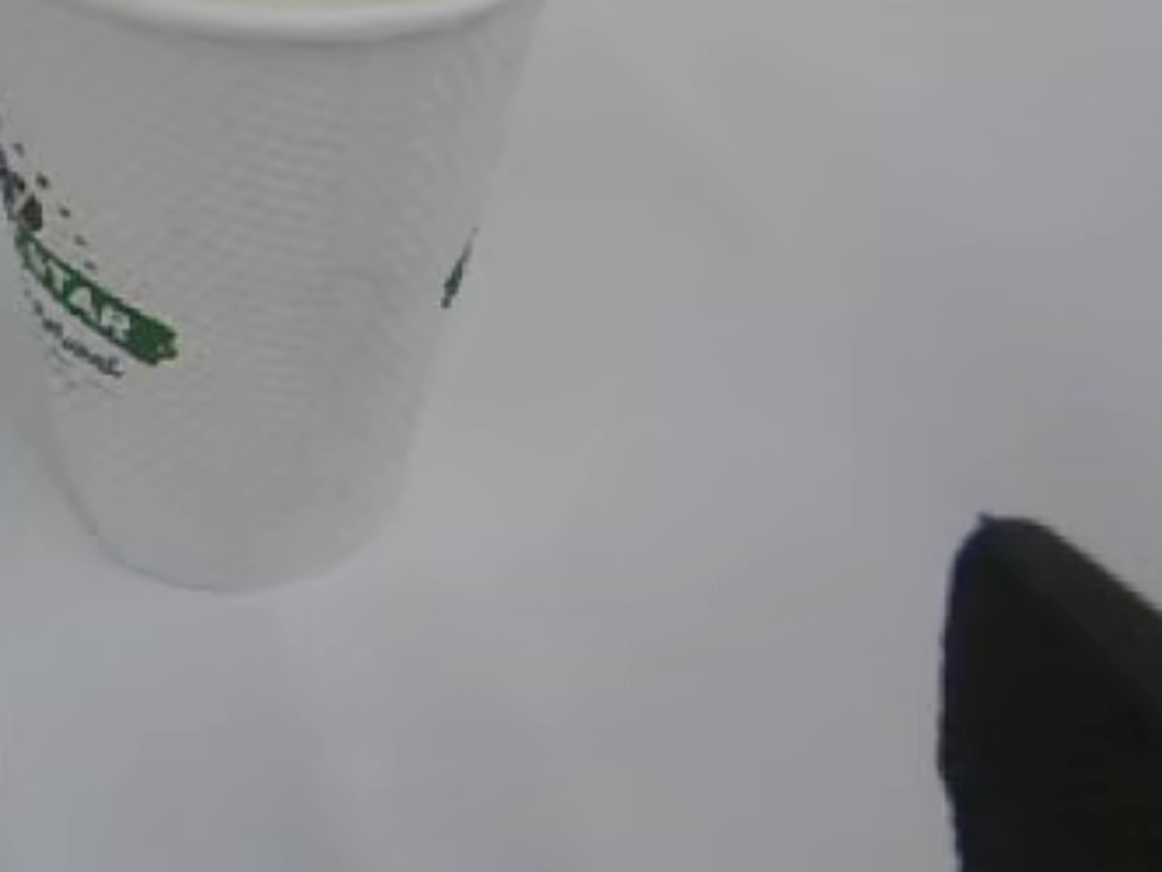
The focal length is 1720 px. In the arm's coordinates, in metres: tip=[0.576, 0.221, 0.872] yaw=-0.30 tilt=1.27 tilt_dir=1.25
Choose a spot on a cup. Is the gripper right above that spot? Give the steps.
Cup: at (229, 152)
Going straight down, the gripper lands: below the picture
Gap right in the picture ≈ -0.025 m
Gap up in the picture ≈ 0.088 m
Picture right, in the arm's axes = (cos(yaw), sin(yaw)) = (cos(-0.30), sin(-0.30)) = (0.955, -0.296)
Picture up, in the arm's axes = (-sin(yaw), cos(yaw)) = (0.296, 0.955)
Move = gap right × picture right + gap up × picture up = -0.025 × (0.955, -0.296) + 0.088 × (0.296, 0.955) = (0.002, 0.091) m
New position = tip + move = (0.576, 0.221) + (0.002, 0.091) = (0.578, 0.312) m
Distance to move = √(0.002² + 0.091²) = 0.091 m
Lined up (within 0.02 m)? 0.091 ≥ 0.02, so no
